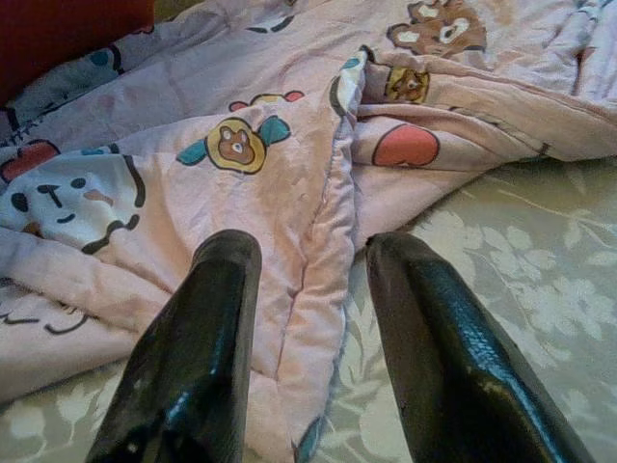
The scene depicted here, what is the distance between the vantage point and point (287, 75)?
0.555m

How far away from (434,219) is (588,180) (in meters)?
0.202

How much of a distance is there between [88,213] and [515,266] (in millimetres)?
432

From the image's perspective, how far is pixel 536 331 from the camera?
35.1 cm

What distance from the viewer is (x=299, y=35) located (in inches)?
23.50

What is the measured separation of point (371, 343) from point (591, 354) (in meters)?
0.193

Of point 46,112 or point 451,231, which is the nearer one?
point 451,231

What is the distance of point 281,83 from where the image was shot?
1.794 ft

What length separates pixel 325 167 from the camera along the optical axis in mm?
379

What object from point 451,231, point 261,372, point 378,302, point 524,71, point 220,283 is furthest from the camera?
point 524,71

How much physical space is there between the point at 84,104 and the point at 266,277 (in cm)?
31.8

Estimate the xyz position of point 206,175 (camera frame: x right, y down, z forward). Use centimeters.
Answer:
(-10.3, -5.6, 40.1)

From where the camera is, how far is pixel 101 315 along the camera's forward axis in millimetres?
328

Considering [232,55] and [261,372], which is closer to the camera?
[261,372]

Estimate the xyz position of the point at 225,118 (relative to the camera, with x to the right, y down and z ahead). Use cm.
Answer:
(-9.4, -12.8, 44.8)

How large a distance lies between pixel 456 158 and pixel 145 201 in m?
0.336

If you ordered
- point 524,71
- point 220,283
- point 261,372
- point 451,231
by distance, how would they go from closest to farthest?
point 220,283
point 261,372
point 451,231
point 524,71

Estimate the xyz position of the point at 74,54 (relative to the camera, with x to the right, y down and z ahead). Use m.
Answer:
(-0.341, -0.257, 0.566)

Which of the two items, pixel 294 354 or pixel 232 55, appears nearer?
pixel 294 354

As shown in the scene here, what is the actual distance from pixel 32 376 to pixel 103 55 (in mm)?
482

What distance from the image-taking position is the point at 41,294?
0.340 meters

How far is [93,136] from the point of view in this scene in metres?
0.452

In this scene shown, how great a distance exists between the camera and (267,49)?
0.566 metres
